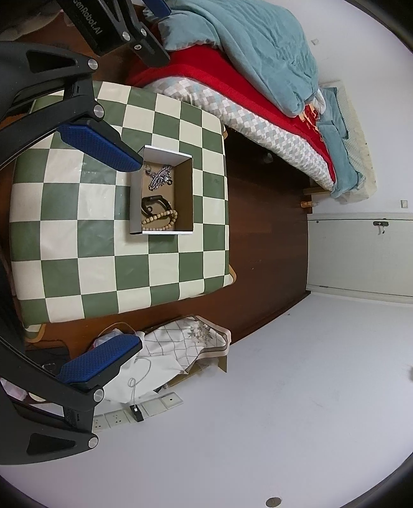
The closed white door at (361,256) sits 1.562 meters from the camera.
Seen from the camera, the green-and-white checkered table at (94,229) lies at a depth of 0.358 meters.
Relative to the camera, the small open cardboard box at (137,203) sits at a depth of 0.363 meters.
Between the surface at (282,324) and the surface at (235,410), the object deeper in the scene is the surface at (282,324).
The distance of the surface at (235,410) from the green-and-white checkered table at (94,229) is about 0.844 meters.
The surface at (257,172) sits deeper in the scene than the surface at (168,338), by 0.663 meters.
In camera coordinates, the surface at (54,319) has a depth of 0.306 meters.
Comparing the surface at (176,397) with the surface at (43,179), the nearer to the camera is the surface at (43,179).
